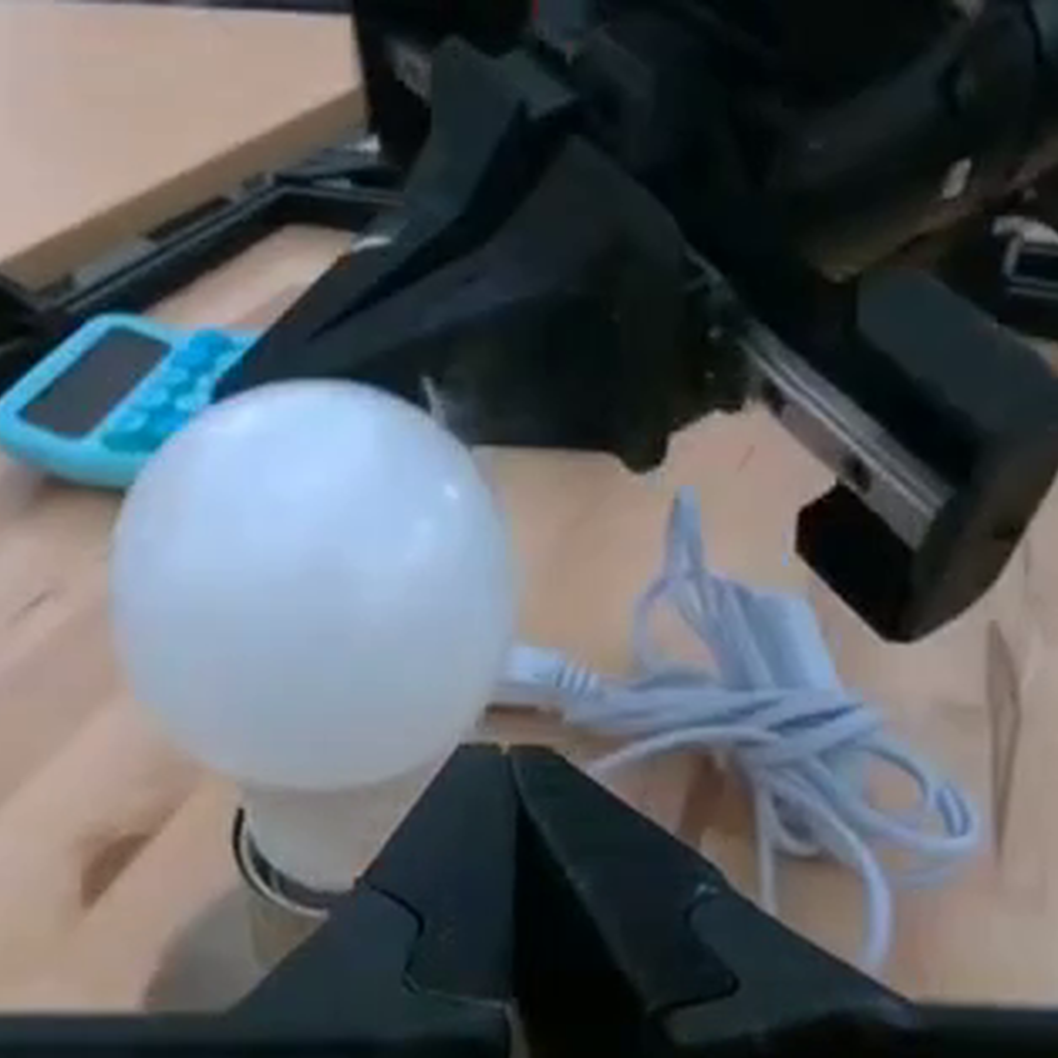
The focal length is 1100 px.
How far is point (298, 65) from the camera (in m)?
0.927
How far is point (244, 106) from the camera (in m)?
0.821
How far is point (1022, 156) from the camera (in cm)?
21.0
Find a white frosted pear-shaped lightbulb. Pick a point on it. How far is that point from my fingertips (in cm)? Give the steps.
Where the fingertips would meet: pixel (513, 808), depth ≈ 11.0 cm
White frosted pear-shaped lightbulb: pixel (311, 540), depth ≈ 14.2 cm
Ahead = object depth - fingertip depth = 14.2 - 11.0 = 3.2 cm
Right of the fingertips ≈ -2.3 cm
Down from the fingertips ≈ -2.9 cm
Total distance = sqrt(ahead^2 + right^2 + down^2) = sqrt(3.2^2 + (-2.3)^2 + (-2.9)^2) = 4.9 cm
